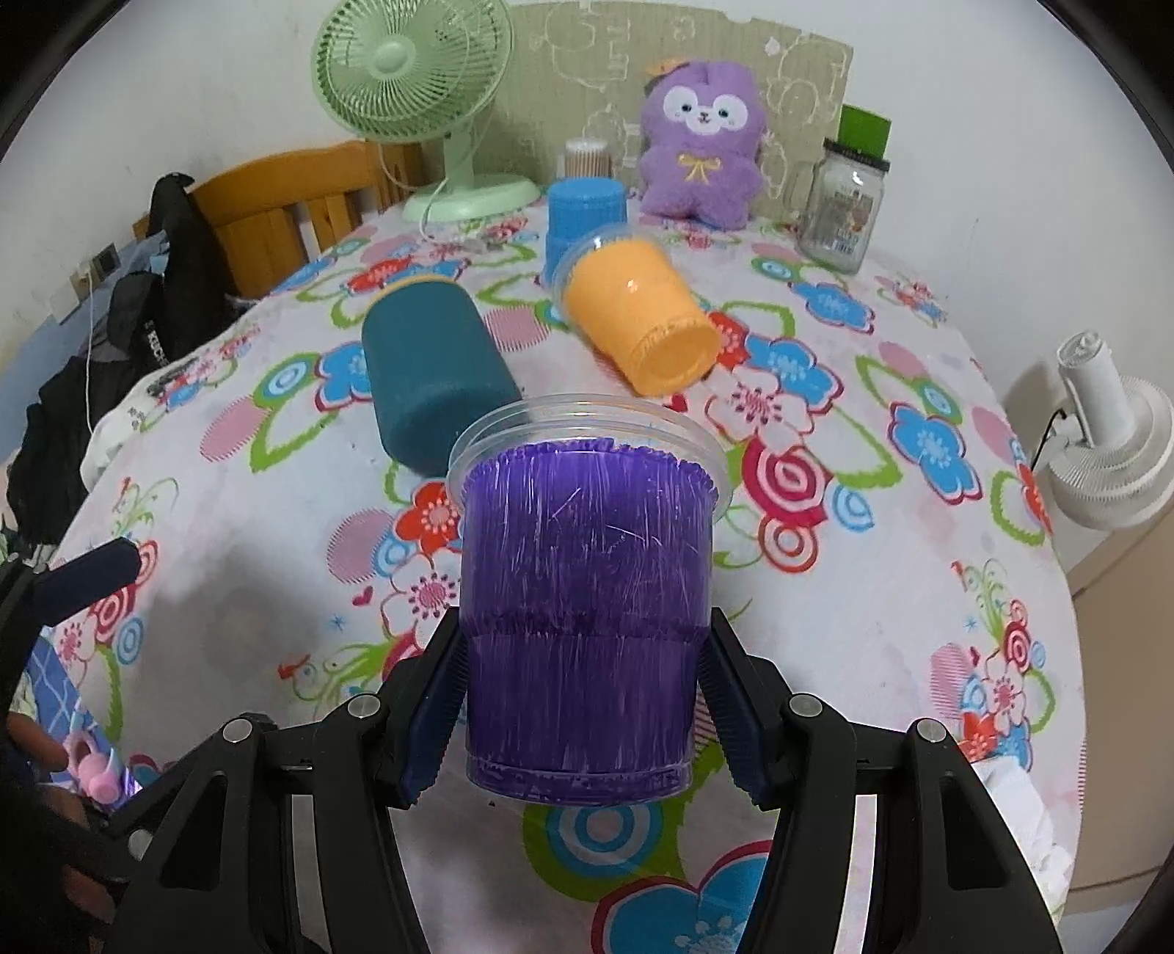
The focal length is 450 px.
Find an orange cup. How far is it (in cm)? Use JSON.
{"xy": [617, 286], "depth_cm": 21.1}
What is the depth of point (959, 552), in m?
0.180
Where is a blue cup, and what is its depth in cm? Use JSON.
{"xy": [585, 203], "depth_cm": 24.5}
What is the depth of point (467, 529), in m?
0.099
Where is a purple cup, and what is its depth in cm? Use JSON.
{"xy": [588, 501], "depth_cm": 8.6}
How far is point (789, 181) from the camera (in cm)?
42.2
